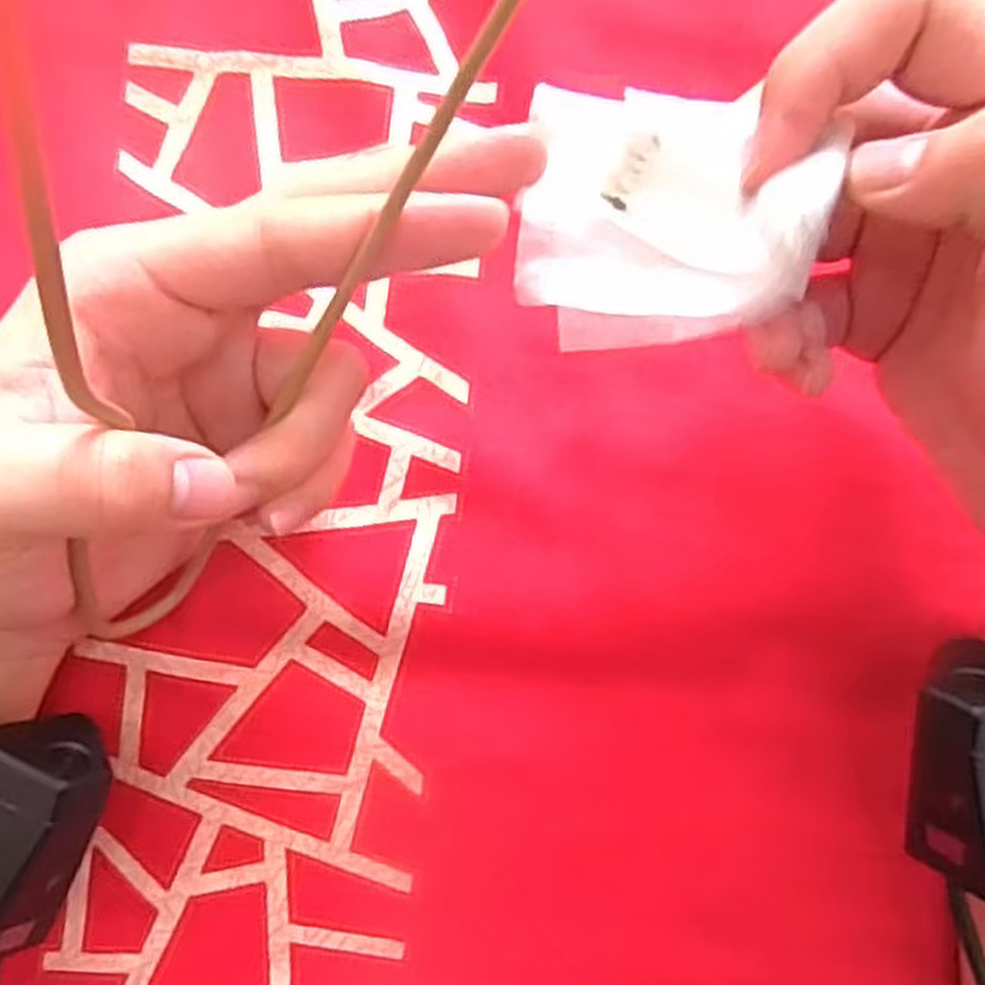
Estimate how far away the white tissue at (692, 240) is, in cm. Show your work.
Edge pixels: (519, 204), (837, 204)
Actual size ≈ 6.9 cm
Size in pixels = 837 - 519 = 318 px
Focal length ≈ 970 px
Distance = focal length * actual size / size in pixels = 970 * 6.9 / 318 = 21.0 cm
